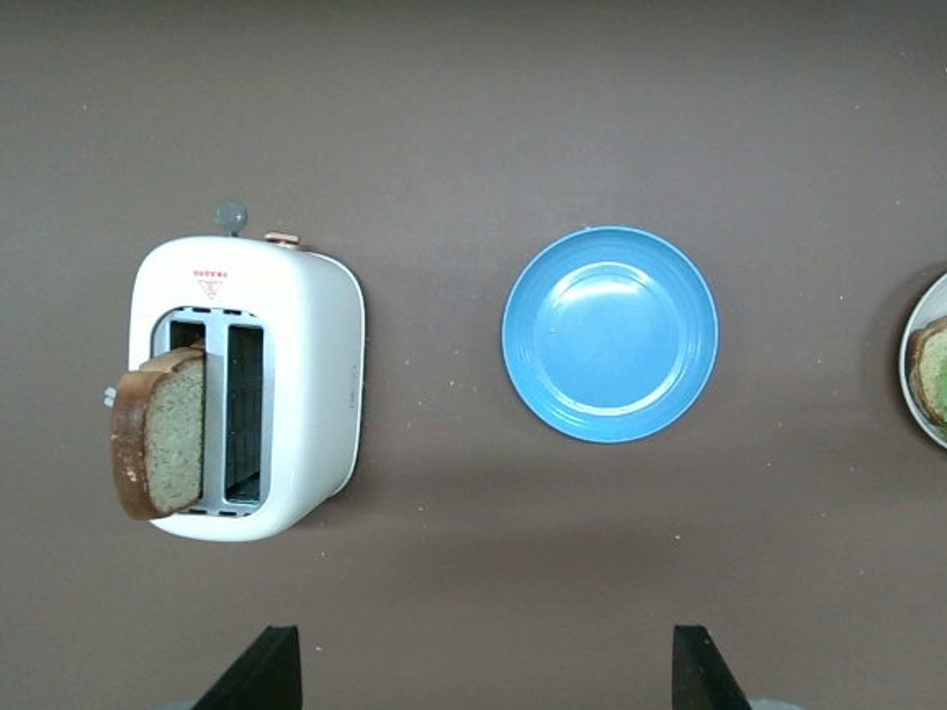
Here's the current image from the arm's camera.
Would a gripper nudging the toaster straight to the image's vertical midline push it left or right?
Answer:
Right.
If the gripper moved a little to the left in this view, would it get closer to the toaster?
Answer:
Yes.
